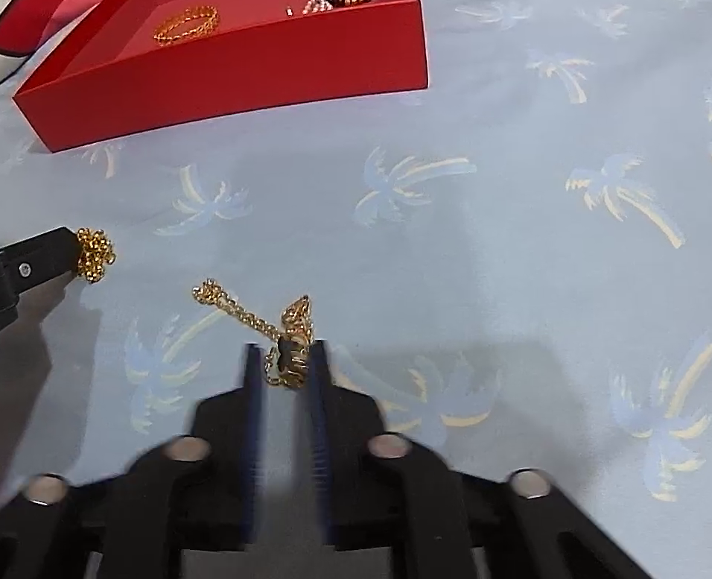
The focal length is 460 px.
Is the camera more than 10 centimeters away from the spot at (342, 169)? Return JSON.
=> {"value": true}
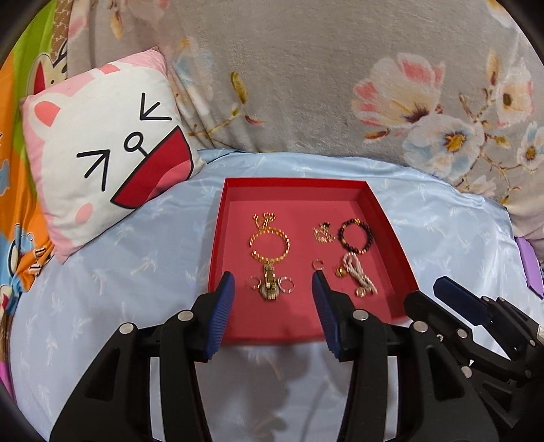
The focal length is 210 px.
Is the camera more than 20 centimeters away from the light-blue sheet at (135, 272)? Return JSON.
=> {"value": true}
